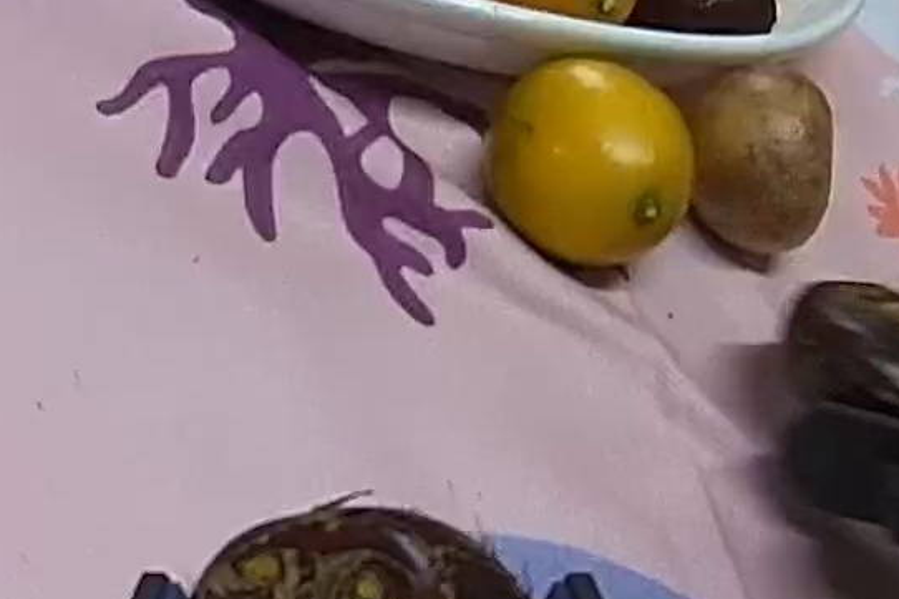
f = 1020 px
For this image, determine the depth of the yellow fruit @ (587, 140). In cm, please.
about 17.3 cm
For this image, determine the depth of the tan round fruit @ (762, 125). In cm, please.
about 19.4 cm
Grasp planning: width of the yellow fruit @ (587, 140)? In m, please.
about 0.038 m
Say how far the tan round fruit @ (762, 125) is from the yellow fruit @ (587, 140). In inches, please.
about 1.9 in
